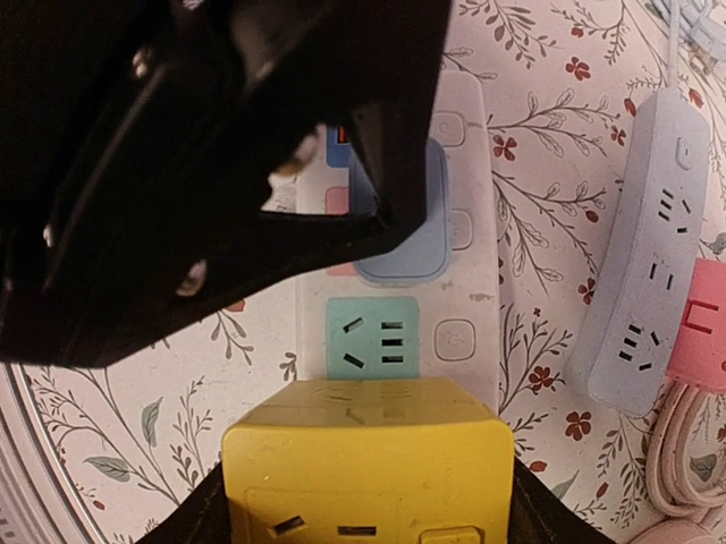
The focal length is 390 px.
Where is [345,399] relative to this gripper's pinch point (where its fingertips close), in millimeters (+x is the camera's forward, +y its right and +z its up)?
(4, -6, 18)

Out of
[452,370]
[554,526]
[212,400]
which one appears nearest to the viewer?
[554,526]

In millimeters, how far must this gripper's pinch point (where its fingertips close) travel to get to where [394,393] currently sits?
22

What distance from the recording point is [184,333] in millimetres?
170

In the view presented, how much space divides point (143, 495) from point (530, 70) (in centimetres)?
31.6

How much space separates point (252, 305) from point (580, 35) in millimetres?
246

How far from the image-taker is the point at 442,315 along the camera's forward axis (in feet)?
0.461

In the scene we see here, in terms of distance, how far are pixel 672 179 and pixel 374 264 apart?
0.157 metres

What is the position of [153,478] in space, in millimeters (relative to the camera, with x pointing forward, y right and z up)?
(163, -112, -111)

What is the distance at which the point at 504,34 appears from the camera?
0.184m

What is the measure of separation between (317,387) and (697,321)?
184 mm

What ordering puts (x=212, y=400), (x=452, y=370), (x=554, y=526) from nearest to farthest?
(x=554, y=526), (x=452, y=370), (x=212, y=400)

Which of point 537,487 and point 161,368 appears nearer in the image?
point 537,487

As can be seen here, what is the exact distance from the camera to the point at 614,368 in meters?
0.141

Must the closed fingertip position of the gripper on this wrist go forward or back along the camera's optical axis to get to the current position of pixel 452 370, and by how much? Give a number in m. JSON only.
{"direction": "forward", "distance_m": 0.045}

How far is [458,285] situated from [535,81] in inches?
5.13

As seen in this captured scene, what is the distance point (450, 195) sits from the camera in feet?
0.475

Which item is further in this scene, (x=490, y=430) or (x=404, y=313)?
(x=404, y=313)

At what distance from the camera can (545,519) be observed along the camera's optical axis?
2.41 inches

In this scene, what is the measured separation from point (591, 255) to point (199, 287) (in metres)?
0.183

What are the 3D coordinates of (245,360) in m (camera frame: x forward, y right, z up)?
(0.169, -0.055, -0.042)

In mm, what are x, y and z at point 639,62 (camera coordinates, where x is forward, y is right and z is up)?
(184, 179, 135)

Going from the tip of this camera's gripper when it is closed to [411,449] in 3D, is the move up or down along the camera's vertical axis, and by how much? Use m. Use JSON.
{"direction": "up", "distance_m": 0.018}

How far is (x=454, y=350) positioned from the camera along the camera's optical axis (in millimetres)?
140

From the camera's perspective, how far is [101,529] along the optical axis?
0.522 feet

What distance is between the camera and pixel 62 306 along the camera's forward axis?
3.3 cm
